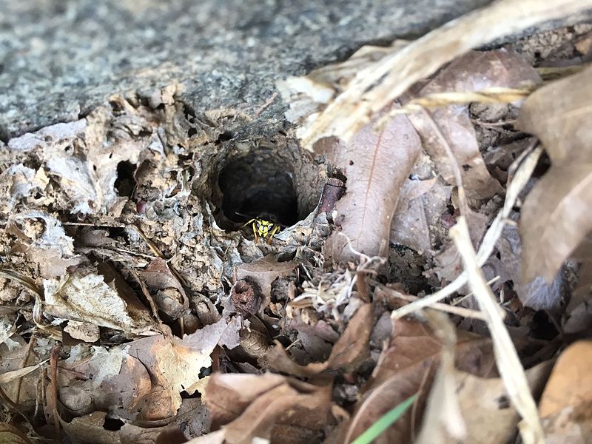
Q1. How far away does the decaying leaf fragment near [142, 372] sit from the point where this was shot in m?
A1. 0.206

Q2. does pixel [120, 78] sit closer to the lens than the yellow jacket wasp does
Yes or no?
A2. yes

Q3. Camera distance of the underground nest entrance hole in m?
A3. 0.274

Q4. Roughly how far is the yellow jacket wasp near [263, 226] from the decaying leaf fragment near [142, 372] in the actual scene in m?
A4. 0.060

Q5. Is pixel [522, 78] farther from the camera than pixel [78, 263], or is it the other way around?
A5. pixel [78, 263]

